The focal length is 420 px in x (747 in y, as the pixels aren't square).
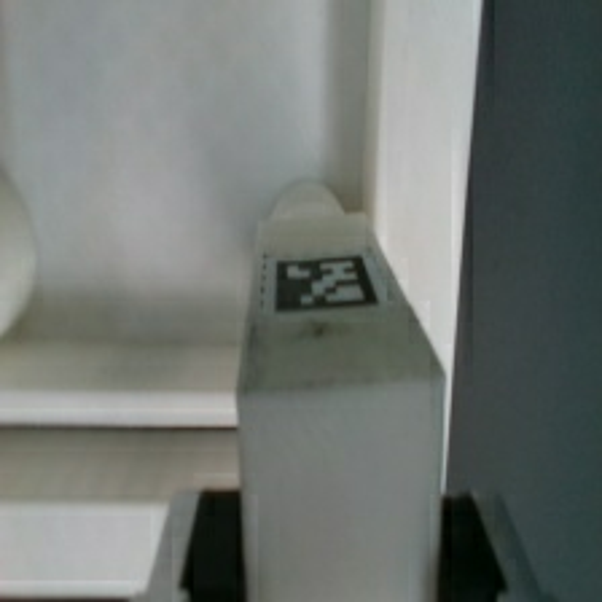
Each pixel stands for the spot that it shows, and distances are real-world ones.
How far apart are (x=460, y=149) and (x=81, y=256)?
128mm

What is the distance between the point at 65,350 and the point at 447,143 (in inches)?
5.27

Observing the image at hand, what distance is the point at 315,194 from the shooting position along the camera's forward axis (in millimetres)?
147

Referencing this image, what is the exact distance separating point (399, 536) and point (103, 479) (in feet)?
0.379

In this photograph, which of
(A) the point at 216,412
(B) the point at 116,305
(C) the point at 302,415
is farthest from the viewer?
(B) the point at 116,305

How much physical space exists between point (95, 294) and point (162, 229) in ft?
0.092

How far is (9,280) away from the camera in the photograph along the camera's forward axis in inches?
5.37

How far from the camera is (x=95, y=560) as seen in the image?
14.6cm

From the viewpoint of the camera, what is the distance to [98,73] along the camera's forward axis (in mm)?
142

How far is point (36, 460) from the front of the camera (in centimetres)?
14.8

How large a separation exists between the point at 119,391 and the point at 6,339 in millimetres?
52

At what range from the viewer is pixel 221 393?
134mm

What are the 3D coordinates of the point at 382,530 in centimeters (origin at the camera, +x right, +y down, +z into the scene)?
(1.2, 2.1, 6.7)

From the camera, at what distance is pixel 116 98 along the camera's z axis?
0.143m

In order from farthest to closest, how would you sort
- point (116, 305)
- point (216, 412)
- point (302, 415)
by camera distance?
point (116, 305) → point (216, 412) → point (302, 415)

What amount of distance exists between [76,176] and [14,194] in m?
0.021

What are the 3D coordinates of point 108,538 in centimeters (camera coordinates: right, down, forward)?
(-6.6, 4.6, 14.4)

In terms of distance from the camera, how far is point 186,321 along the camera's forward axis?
0.511ft

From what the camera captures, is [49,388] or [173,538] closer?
[173,538]

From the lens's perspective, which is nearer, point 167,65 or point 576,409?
point 167,65

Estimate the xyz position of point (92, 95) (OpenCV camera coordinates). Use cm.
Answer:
(-7.1, -3.8, 14.3)

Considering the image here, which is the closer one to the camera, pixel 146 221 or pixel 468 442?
pixel 146 221

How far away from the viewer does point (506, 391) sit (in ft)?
0.550
